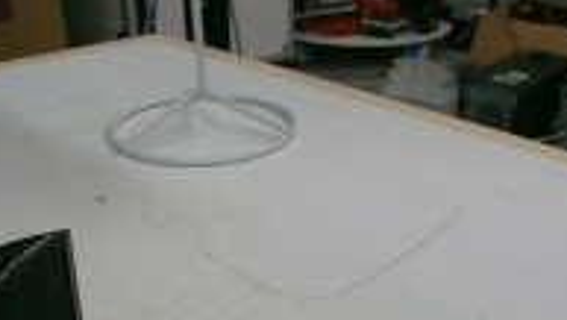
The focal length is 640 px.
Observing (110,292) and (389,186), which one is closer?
(110,292)

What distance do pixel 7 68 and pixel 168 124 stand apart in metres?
0.231

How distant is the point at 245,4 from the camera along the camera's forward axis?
2.483 m

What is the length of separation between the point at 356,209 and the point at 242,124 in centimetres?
15.7

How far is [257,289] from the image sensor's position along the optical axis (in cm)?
29.2

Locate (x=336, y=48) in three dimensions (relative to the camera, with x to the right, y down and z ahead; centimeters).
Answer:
(26.4, -53.8, 318.8)

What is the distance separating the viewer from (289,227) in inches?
13.64

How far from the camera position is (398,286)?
294mm

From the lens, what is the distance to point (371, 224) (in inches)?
13.69

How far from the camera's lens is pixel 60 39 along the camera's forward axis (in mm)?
1891

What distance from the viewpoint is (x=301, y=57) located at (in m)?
3.146

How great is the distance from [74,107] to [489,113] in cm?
132.5

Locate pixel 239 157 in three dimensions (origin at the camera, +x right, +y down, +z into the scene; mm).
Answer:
(-28, -1, 427)

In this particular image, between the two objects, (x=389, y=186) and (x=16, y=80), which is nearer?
(x=389, y=186)

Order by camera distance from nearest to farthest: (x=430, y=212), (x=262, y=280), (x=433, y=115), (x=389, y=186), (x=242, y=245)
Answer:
(x=262, y=280)
(x=242, y=245)
(x=430, y=212)
(x=389, y=186)
(x=433, y=115)

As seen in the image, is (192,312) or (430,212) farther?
(430,212)

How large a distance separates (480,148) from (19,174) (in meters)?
0.306

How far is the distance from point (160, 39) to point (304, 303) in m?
0.542

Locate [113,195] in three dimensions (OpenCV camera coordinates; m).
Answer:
(-0.100, 0.022, 0.383)

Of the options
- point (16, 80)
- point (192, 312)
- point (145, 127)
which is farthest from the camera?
point (16, 80)

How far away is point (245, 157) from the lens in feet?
1.403

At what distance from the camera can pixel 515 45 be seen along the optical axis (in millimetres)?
2647

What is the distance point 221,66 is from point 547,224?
15.02 inches
